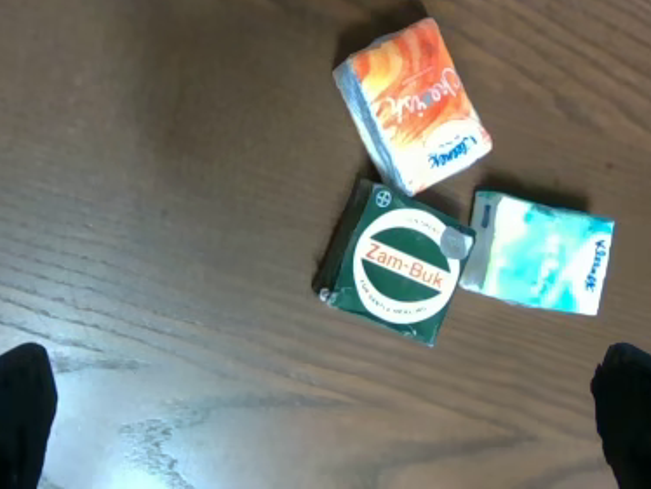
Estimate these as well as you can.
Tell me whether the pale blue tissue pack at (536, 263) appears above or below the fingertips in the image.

Above.

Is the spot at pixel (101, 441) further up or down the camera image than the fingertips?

Down.

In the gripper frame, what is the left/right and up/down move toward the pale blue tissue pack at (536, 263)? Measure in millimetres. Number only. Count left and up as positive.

(-111, -94)

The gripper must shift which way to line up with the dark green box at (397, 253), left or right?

right

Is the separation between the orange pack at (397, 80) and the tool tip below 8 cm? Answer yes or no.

No.

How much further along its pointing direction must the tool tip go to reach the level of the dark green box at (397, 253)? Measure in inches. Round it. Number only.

6

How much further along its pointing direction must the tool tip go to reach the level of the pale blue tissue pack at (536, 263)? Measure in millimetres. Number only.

169

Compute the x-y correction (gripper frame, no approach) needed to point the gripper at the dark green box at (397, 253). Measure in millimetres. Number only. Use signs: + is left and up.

(-38, -81)

